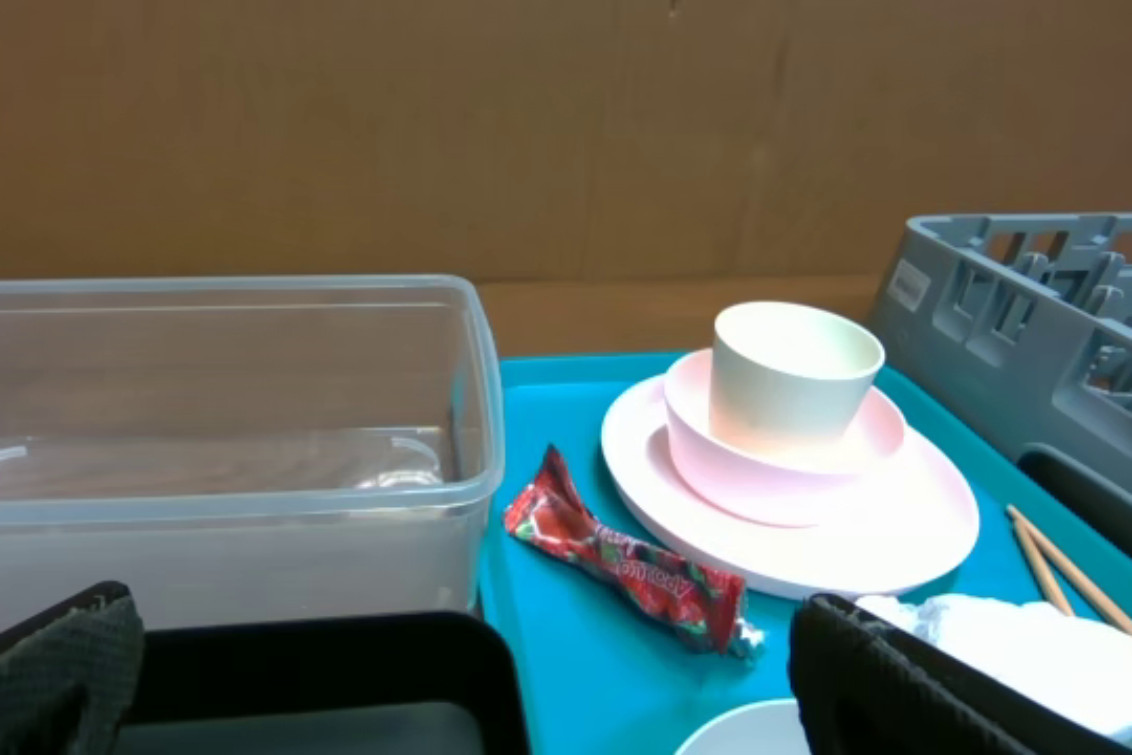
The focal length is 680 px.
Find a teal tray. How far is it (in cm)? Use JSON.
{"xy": [623, 693], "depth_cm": 26.5}
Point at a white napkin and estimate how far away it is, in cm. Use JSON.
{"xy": [1061, 657], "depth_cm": 23.9}
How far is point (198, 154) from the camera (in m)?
0.544
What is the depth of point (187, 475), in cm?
37.9
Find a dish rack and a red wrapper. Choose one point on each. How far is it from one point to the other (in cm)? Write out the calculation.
Dish rack: pixel (1005, 307), depth ~ 39.2 cm
Red wrapper: pixel (688, 594), depth ~ 27.2 cm
Gap in the image plane ~ 25.8 cm
Depth gap = 39.2 - 27.2 = 12.0 cm
Total distance = sqrt(gap in the image plane**2 + depth gap**2) = sqrt(25.8**2 + 12.0**2) = 28.5 cm
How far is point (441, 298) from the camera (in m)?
0.374
